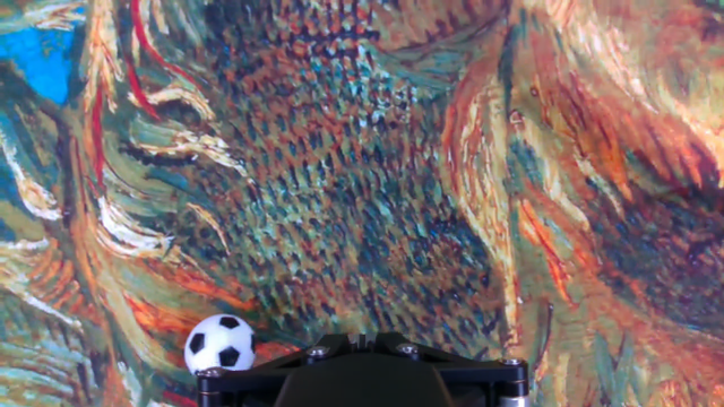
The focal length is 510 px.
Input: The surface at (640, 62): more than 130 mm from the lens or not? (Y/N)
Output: Y
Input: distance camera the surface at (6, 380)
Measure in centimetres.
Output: 28.7 cm
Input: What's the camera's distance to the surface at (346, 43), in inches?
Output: 11.2 in
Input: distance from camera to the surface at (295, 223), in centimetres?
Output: 29.0 cm
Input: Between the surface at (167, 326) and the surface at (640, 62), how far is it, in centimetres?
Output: 30.5 cm
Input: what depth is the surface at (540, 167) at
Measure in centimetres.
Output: 29.2 cm
